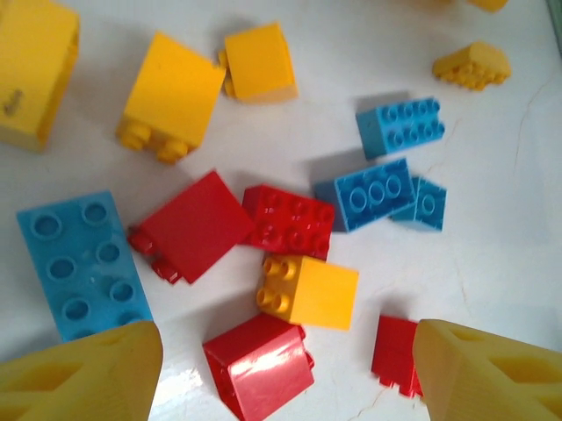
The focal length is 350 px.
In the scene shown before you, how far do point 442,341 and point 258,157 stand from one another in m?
0.138

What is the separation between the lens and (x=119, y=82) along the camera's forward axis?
0.157 meters

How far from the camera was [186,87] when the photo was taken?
0.463ft

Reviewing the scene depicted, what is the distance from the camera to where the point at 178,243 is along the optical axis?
0.446ft

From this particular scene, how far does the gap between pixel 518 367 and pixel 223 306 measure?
13.3 centimetres

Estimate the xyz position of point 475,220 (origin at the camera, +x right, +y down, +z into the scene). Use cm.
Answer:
(17.1, 0.9, 30.2)

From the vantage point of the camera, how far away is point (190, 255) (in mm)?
138

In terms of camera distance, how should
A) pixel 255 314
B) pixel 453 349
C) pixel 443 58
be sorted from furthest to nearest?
pixel 443 58 → pixel 255 314 → pixel 453 349

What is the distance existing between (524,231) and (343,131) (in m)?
0.250

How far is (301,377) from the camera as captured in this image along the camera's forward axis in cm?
16.2

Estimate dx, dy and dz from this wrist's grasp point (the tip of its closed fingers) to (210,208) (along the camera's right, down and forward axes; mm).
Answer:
(-31, -36, 50)

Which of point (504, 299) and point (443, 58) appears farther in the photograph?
point (504, 299)

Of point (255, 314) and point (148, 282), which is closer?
point (148, 282)

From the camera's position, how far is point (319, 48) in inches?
8.69

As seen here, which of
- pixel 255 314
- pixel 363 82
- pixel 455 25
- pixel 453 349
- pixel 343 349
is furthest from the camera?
pixel 455 25

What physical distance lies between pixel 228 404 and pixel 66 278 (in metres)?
0.094

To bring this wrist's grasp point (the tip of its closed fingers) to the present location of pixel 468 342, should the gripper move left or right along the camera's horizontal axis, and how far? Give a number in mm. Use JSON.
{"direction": "right", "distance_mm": 40}

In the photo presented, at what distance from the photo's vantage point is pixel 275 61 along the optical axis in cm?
16.9

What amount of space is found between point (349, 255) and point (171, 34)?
0.532 feet

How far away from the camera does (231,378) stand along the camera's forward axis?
0.144m

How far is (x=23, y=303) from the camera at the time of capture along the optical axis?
13.4 centimetres

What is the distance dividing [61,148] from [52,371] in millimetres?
103

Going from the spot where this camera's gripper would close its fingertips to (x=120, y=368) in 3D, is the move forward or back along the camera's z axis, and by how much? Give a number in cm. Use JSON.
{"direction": "back", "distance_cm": 2.0}

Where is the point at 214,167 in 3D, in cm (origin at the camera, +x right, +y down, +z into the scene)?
(-3.5, -2.2, 17.9)

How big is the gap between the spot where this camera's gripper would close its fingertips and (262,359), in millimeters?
67

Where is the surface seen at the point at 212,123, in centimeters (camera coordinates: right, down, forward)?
(-3.6, -4.5, 18.0)

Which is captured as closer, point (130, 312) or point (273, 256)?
point (130, 312)
